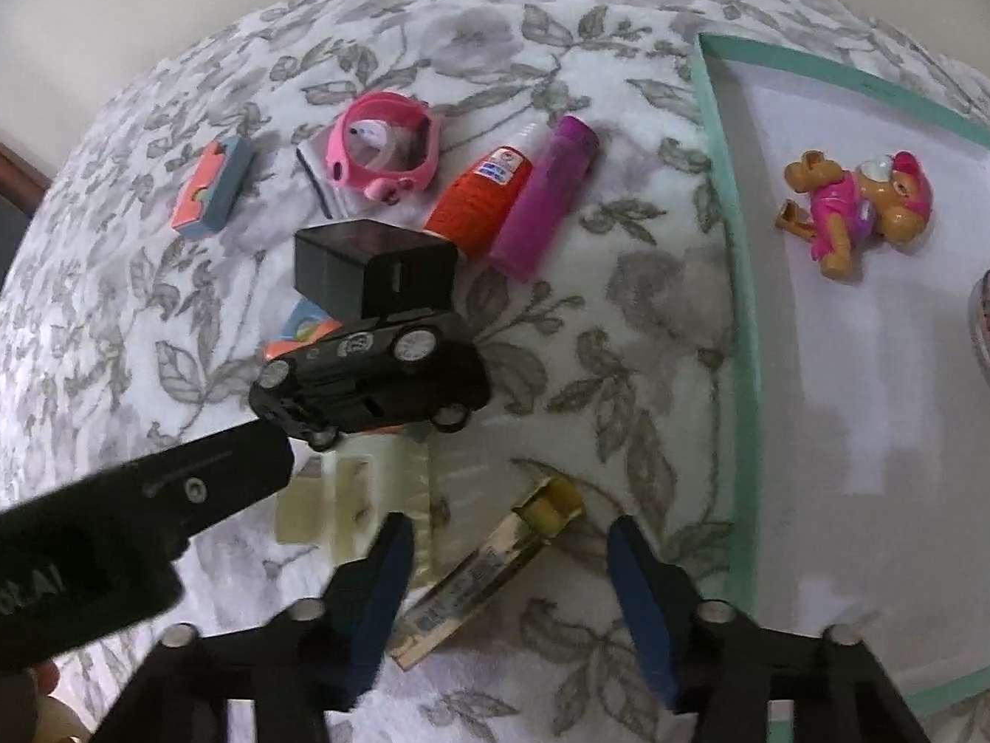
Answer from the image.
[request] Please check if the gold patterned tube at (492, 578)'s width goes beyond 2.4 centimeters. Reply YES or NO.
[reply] NO
